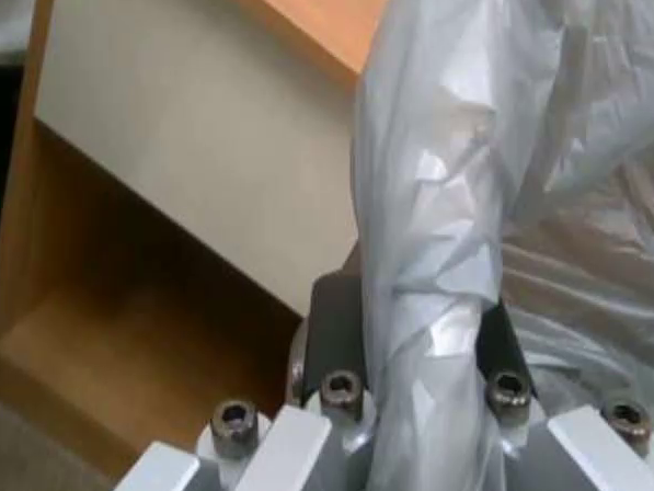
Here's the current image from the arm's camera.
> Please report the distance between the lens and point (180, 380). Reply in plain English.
The camera depth at point (180, 380) is 638 millimetres.
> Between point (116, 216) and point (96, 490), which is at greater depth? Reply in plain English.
Between point (116, 216) and point (96, 490), the more distant from the lens is point (116, 216).
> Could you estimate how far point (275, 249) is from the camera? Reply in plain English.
Along the camera's viewing axis, point (275, 249) is 435 millimetres out.
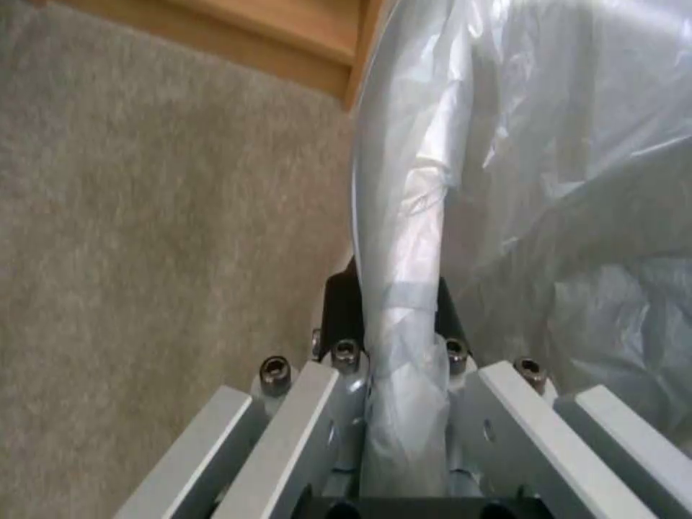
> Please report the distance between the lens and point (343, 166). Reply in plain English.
The camera depth at point (343, 166) is 453 millimetres.
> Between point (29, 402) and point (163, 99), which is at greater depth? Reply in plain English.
Between point (29, 402) and point (163, 99), the more distant from the lens is point (163, 99).
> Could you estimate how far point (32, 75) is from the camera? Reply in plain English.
Along the camera's viewing axis, point (32, 75) is 385 millimetres out.
